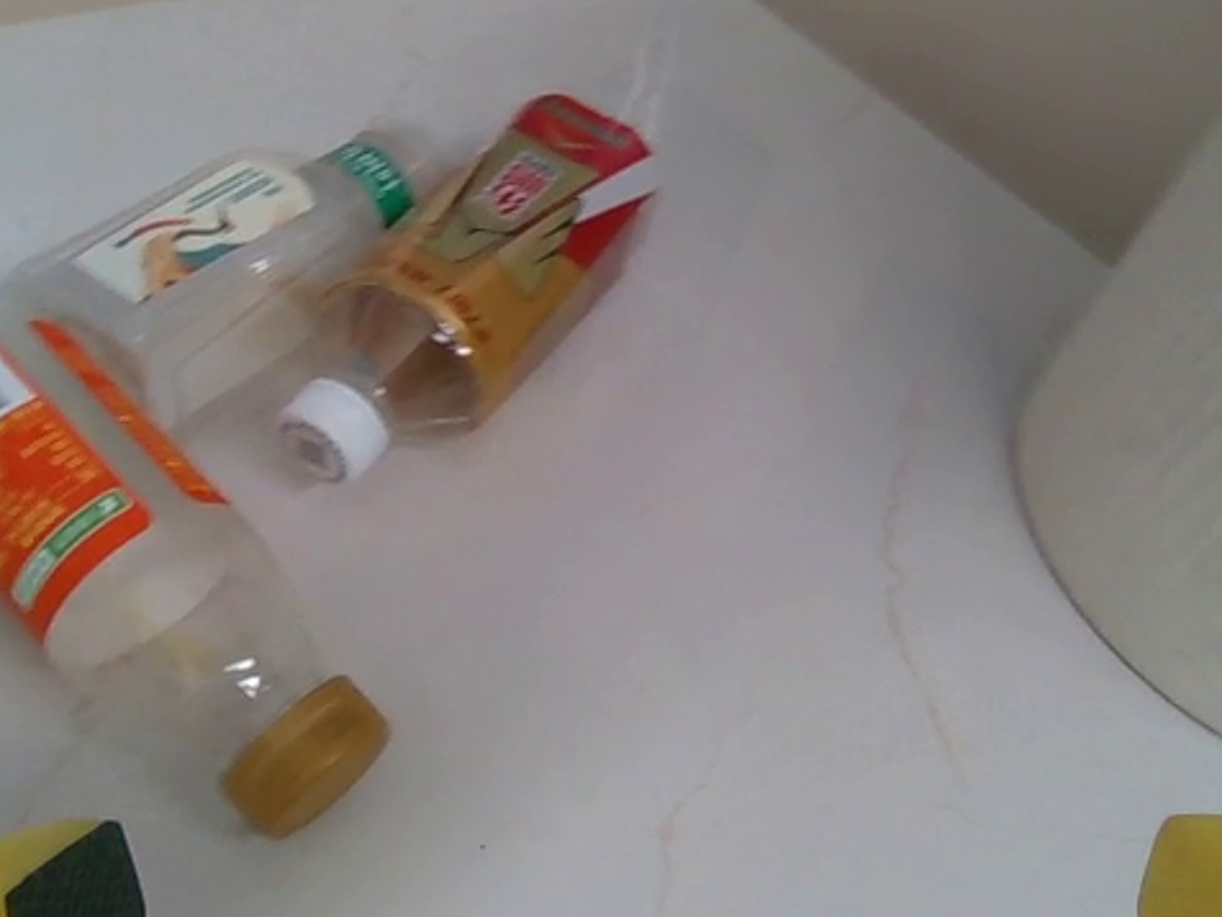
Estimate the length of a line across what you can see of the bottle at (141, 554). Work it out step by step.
Actual size ~ 5.3 cm
Opposite edges: (39, 639), (216, 494)
Apparent size = sqrt((216 - 39)**2 + (639 - 494)**2) = 229 px
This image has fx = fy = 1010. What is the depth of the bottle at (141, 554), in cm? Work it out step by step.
Depth = focal length * actual size / apparent size = 1010 * 5.3 / 229 = 23.4 cm
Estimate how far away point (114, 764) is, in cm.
26.4
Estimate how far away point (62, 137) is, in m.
0.400
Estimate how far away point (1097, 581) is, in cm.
36.9
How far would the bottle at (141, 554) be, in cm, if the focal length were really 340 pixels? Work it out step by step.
Depth = focal length * actual size / apparent size = 340 * 5.3 / 229 = 7.9 cm
